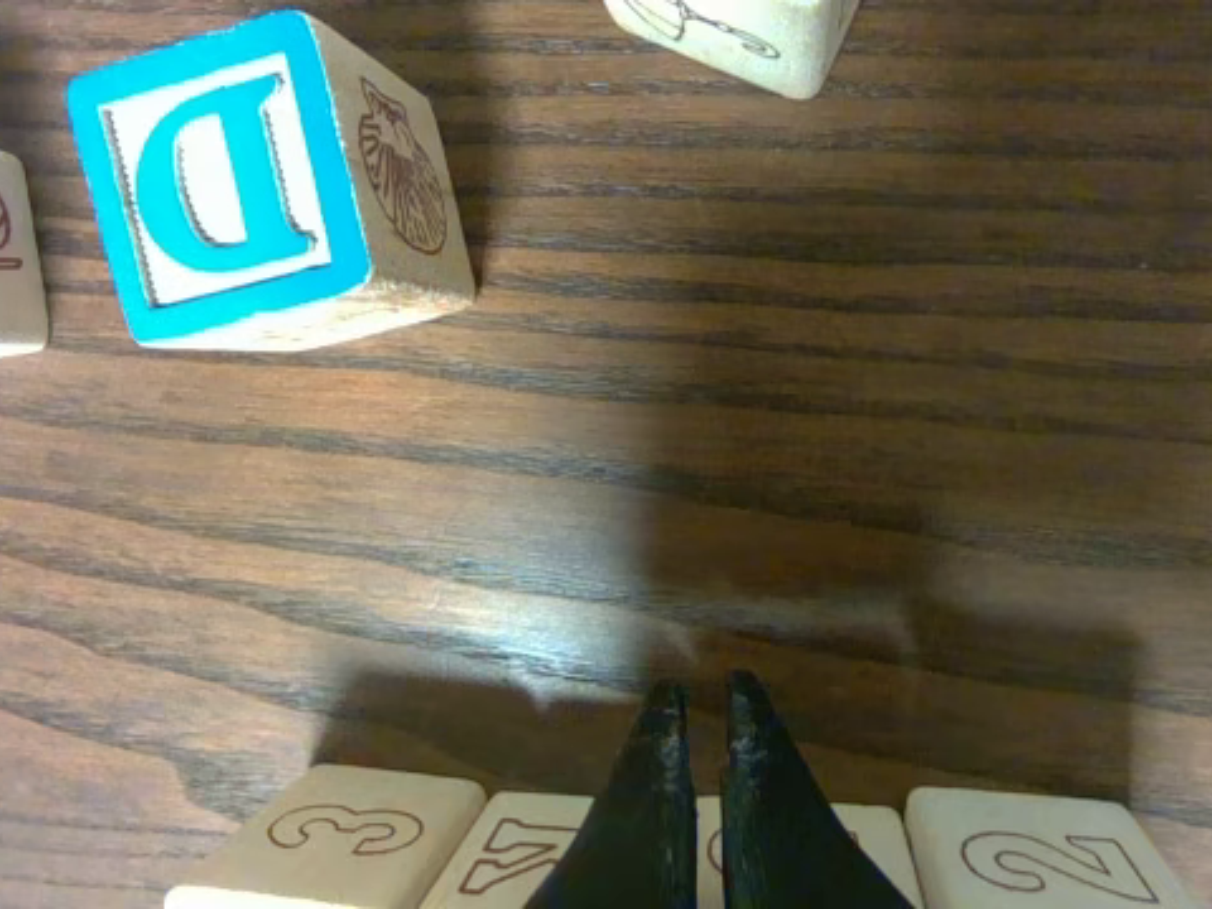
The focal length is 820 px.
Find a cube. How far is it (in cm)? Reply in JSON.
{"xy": [261, 147], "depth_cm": 8.6}
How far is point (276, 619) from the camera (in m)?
0.125
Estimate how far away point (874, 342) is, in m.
0.109
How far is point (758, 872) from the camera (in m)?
0.061
